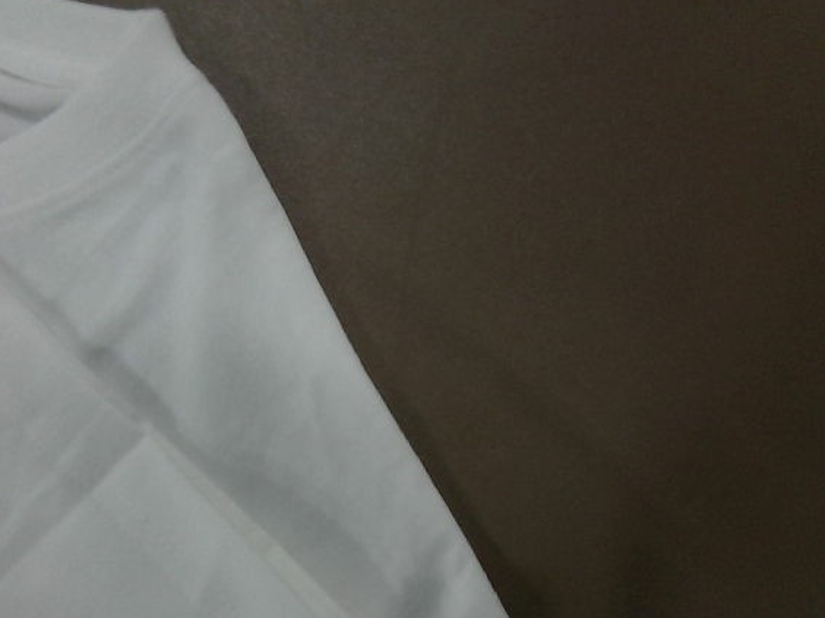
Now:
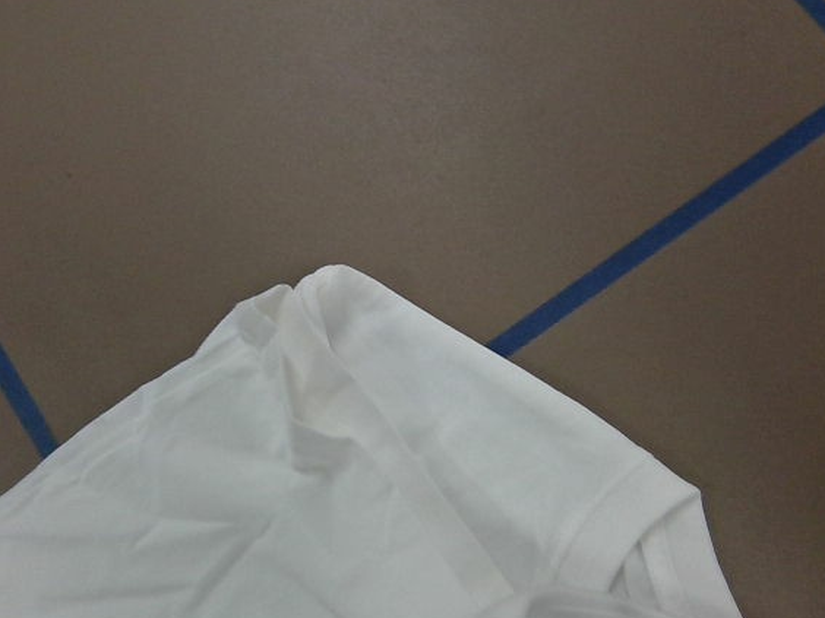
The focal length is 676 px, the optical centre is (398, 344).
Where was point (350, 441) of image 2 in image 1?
out of view
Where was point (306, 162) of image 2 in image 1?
out of view
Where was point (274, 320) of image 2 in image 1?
out of view
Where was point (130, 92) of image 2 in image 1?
out of view
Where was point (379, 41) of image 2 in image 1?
out of view
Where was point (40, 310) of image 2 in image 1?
out of view
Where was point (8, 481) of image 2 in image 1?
out of view
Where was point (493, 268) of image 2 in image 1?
out of view
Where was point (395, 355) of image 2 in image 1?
out of view
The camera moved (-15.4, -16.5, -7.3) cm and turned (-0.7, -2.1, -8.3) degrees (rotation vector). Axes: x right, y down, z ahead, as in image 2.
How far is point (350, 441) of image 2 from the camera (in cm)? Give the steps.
In image 1: out of view, so can't triangulate
Depth by eye ≈ 28.5 cm
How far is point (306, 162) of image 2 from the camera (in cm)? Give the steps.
In image 1: out of view, so can't triangulate
Depth by eye ≈ 31.0 cm
